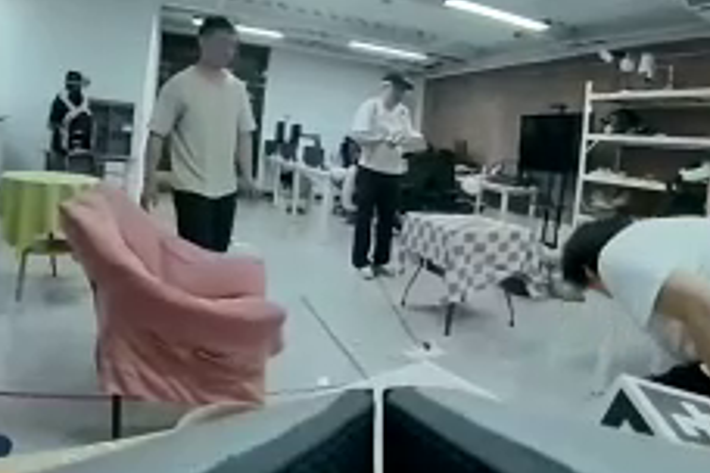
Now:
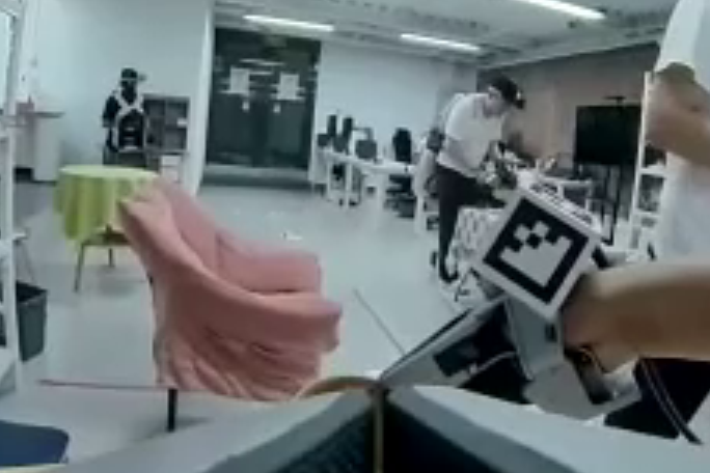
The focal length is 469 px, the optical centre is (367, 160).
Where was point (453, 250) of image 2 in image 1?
[396, 255]
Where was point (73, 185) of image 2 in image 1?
[14, 190]
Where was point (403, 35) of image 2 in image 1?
[351, 43]
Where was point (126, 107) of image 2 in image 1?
[74, 109]
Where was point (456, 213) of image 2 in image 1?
[399, 218]
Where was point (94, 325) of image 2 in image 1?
[36, 334]
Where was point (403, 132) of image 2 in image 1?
[350, 139]
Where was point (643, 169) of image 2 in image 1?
[585, 176]
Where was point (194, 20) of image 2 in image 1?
[141, 24]
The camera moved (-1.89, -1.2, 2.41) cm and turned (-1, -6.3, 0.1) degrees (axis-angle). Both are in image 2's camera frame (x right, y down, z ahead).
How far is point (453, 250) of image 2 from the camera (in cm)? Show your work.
Match in image 1: (396, 255)
Lens distortion: small
Without the rotation = (396, 255) rotated by (1, 6.3, -0.1) degrees = (448, 248)
Disparity in x = 448 - 453 = -5 px, too small to triangulate
Depth: about 341.3 cm
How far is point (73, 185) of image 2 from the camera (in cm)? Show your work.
Match in image 1: (14, 190)
Lens distortion: too large to triangulate
Depth: about 249.3 cm
